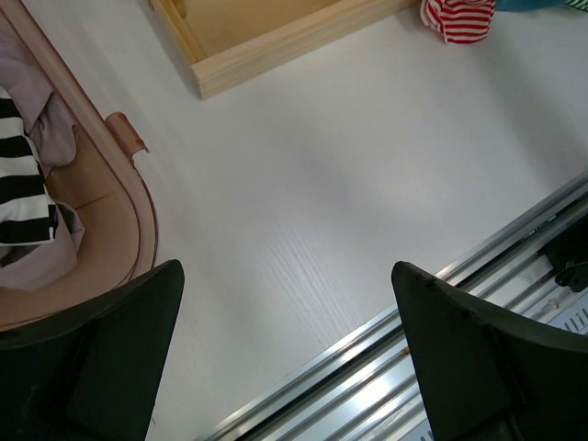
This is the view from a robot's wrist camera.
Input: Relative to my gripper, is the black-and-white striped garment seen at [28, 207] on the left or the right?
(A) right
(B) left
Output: (B)
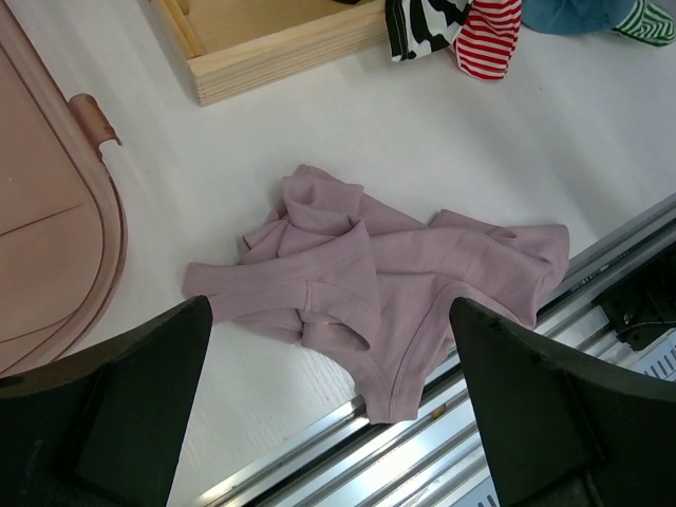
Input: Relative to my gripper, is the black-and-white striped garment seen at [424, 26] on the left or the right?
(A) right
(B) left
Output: (A)
